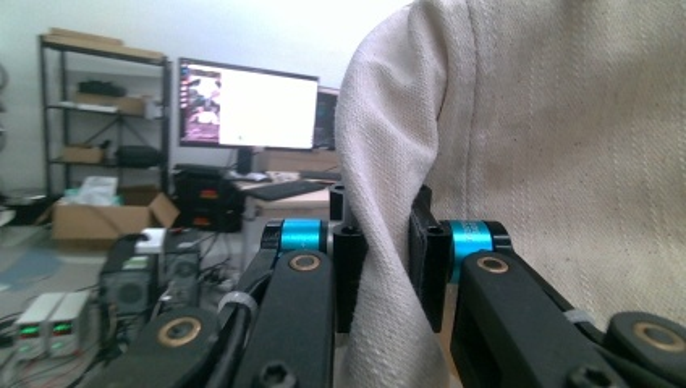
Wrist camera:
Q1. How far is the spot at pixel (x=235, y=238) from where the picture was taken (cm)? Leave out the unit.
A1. 260.1

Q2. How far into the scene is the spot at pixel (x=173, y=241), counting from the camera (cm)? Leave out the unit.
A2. 158.2

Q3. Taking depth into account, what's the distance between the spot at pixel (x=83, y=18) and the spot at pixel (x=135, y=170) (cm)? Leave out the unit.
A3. 105.4

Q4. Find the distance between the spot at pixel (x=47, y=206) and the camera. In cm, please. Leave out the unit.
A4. 233.5

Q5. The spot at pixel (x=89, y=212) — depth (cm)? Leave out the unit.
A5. 202.3

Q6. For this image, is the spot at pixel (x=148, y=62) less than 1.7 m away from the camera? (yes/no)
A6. No.

